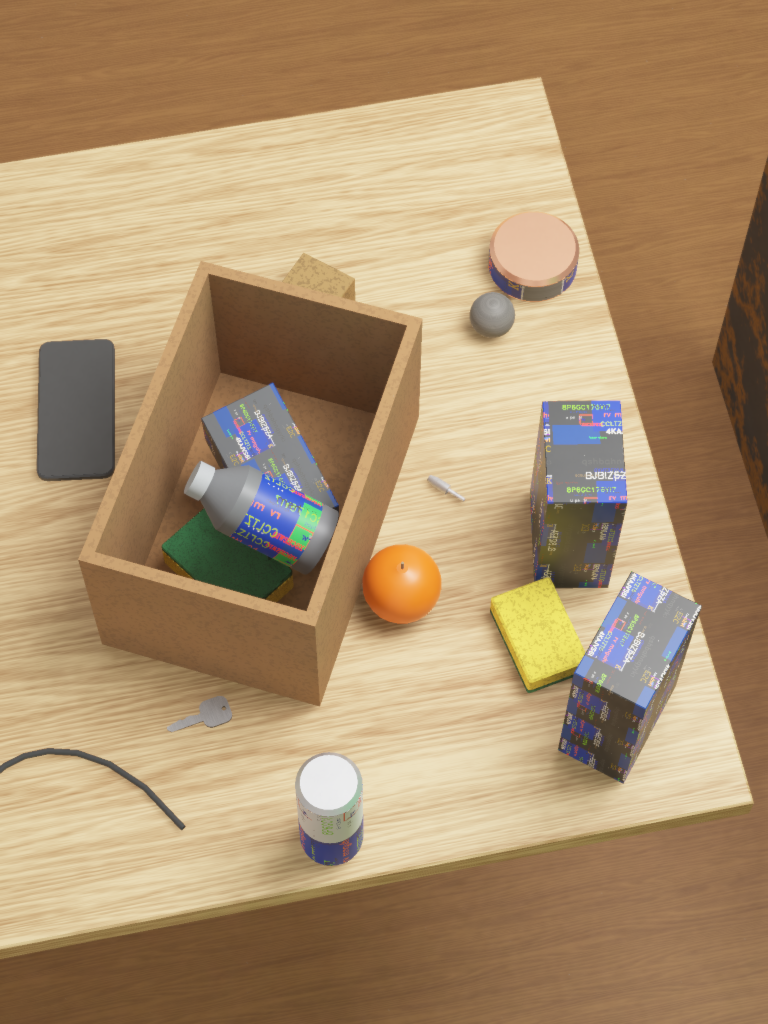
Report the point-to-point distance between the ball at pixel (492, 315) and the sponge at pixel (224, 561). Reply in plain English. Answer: The distance is about 1.1 feet.
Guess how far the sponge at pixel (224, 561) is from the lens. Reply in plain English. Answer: Roughly 6.2 feet from the viewpoint.
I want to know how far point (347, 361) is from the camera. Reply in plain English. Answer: It's 6.3 feet away.
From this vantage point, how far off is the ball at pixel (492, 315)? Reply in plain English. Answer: Approximately 6.5 feet.
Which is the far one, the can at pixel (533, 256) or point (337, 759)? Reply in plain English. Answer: The can at pixel (533, 256) is deeper.
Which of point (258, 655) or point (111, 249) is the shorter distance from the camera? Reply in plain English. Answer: Point (258, 655), I think.
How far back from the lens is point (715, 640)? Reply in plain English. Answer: 8.6 feet or so.
